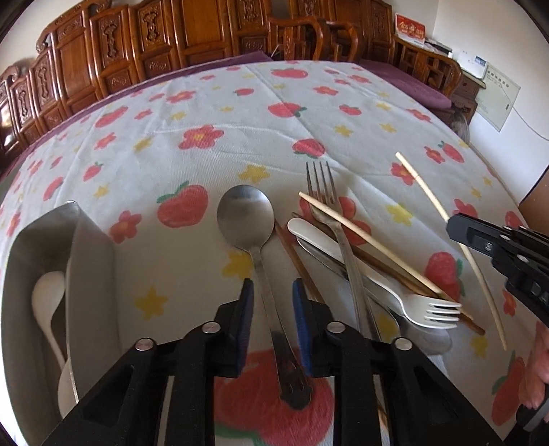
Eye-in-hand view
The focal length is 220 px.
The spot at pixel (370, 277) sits 14.5 cm from the camera.
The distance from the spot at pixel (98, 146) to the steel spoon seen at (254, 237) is 32.0 cm.
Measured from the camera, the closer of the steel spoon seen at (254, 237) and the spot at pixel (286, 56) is the steel spoon seen at (254, 237).
